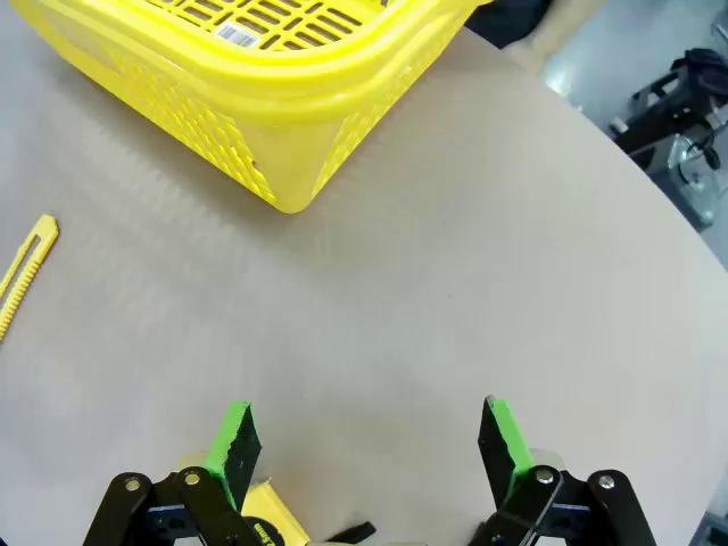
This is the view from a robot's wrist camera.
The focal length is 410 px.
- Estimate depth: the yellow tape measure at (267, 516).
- 0.210 meters
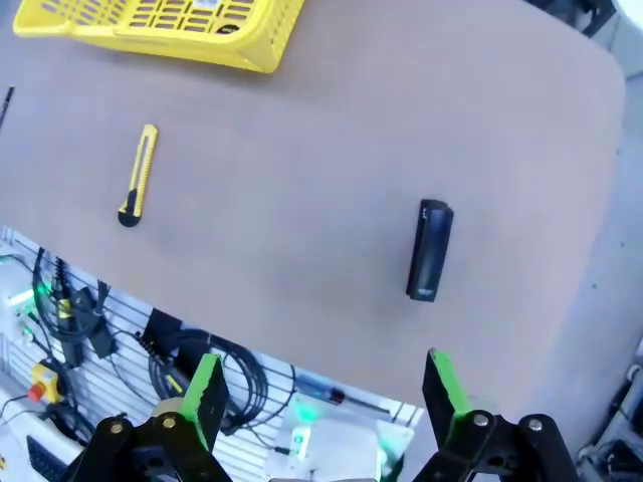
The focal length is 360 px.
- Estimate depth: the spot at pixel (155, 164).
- 0.455 meters
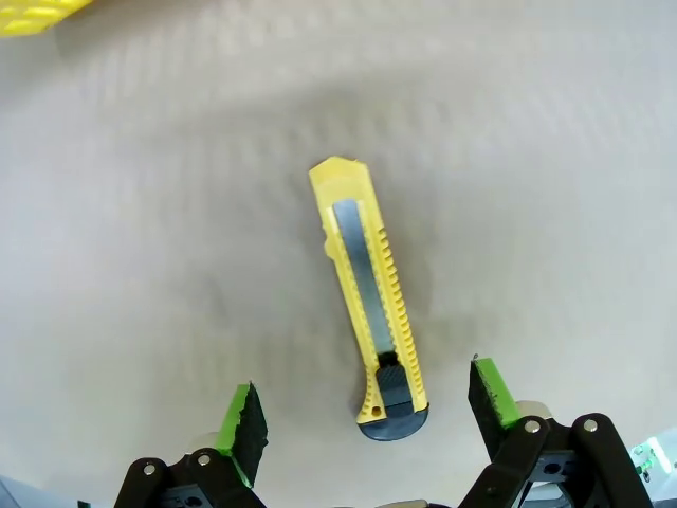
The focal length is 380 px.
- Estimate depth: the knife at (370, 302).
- 0.160 meters
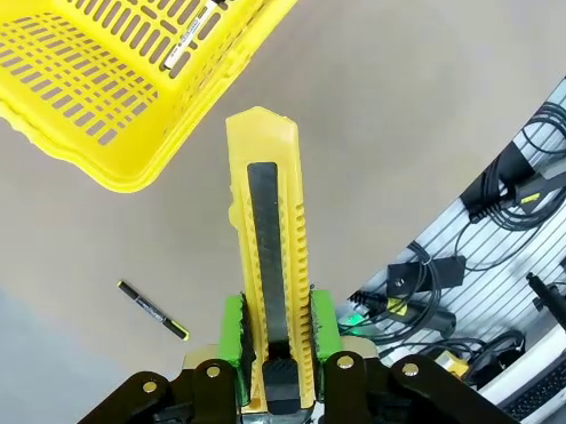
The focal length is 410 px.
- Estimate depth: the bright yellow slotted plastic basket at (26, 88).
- 0.268 meters
